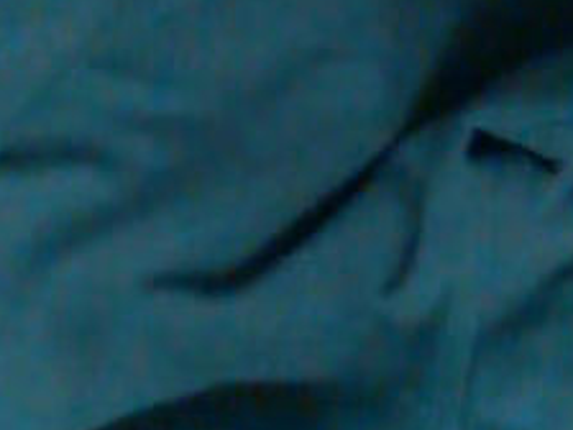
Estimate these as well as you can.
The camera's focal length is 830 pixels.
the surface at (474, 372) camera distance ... 25.5 centimetres
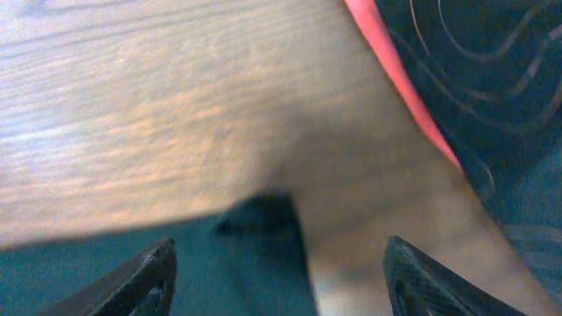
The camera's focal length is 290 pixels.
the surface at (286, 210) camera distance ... 15.4 centimetres
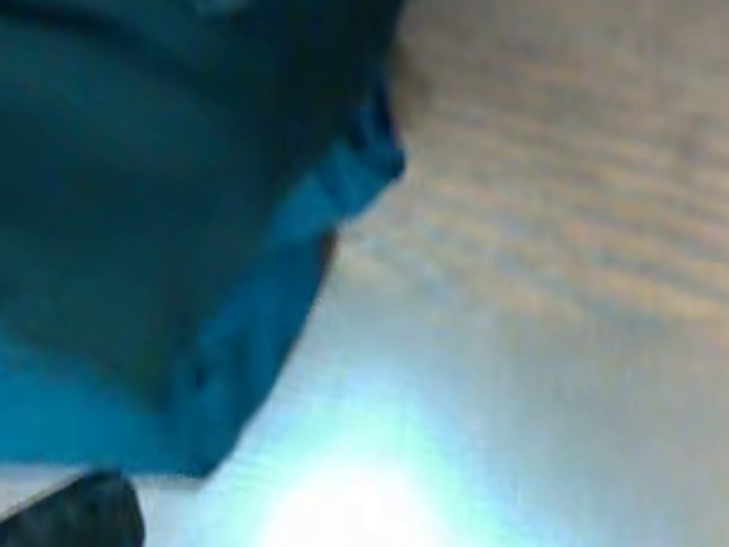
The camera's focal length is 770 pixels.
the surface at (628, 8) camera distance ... 27.8 centimetres
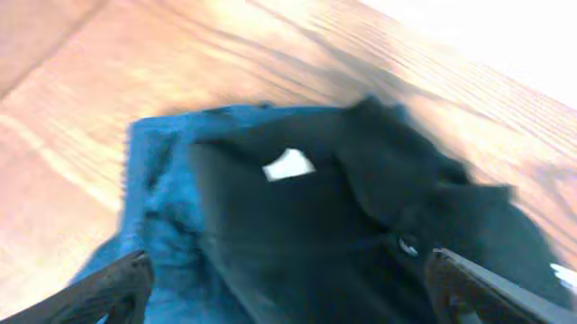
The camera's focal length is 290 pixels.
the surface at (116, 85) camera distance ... 30.9 centimetres
